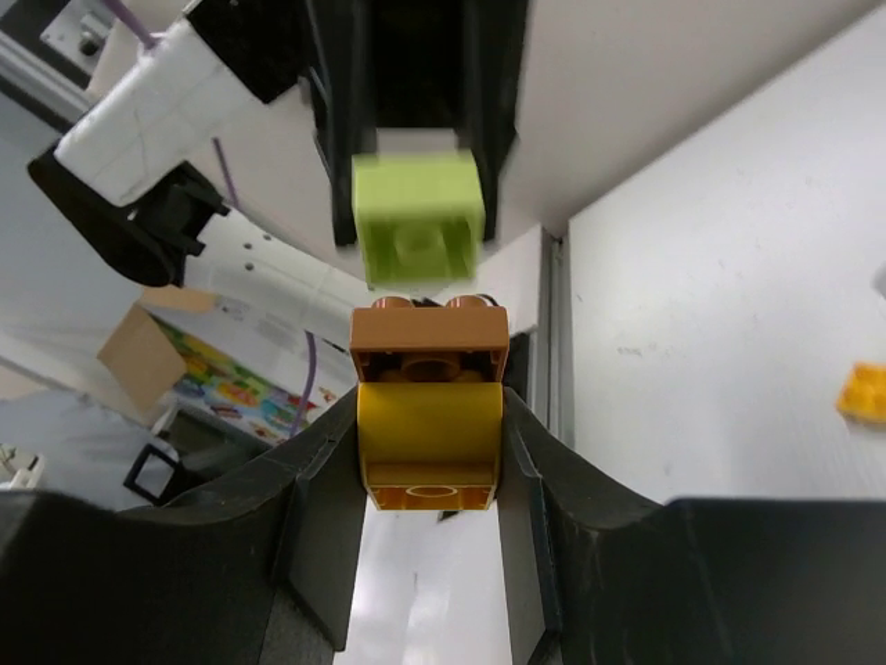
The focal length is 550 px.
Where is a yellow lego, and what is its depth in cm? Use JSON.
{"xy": [863, 398], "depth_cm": 30.5}
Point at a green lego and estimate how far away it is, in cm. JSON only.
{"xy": [420, 215], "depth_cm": 12.7}
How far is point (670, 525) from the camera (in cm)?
3.4
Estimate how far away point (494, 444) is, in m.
0.12
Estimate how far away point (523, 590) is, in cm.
7.8
